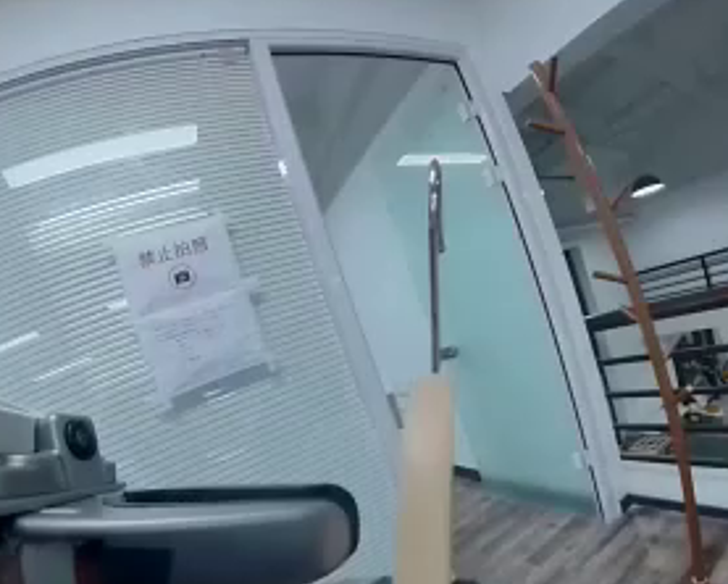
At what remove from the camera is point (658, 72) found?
4.135m

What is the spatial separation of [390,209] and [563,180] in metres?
3.242

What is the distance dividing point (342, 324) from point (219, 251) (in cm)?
43.9

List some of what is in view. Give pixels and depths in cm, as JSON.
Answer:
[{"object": "coat rack", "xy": [653, 351], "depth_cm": 80.0}]

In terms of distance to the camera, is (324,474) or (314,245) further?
(314,245)

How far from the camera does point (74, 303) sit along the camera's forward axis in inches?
39.96

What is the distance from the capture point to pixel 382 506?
118.9 cm

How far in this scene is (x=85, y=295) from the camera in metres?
1.030

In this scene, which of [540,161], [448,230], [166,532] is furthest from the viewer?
[540,161]

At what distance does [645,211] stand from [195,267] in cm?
787.7

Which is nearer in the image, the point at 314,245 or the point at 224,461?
the point at 224,461

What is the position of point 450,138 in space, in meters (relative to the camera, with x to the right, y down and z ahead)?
(0.423, -0.801, 2.011)

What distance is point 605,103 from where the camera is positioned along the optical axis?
4885 millimetres

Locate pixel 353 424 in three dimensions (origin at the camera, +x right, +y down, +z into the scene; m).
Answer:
(-0.041, 0.421, 1.229)

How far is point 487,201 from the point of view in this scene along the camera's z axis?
1.886 metres

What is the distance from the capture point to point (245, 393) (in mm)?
1126

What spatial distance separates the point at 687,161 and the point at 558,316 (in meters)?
6.186

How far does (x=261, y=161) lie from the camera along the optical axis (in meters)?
1.326
